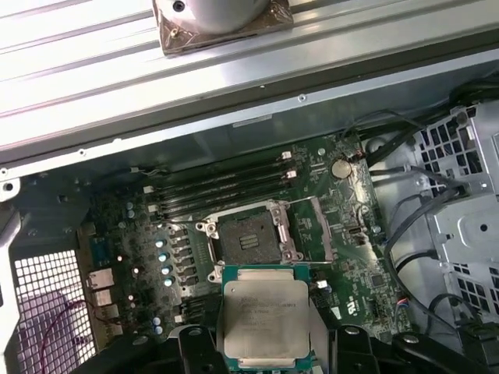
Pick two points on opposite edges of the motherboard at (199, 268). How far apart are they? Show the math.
Real size ≈ 30.3 cm
Edge pixels: (90, 290), (383, 233)
Apparent size = √((383 − 90)² + (290 − 233)²) = 298 px
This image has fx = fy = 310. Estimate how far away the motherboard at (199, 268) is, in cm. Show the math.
Distance = focal length × real size / apparent size = 310 × 30.3 / 298 = 31.5 cm
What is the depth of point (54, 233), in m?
0.253
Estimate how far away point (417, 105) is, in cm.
31.3
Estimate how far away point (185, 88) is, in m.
0.366
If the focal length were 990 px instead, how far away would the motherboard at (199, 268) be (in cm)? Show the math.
Distance = focal length × real size / apparent size = 990 × 30.3 / 298 = 100.7 cm
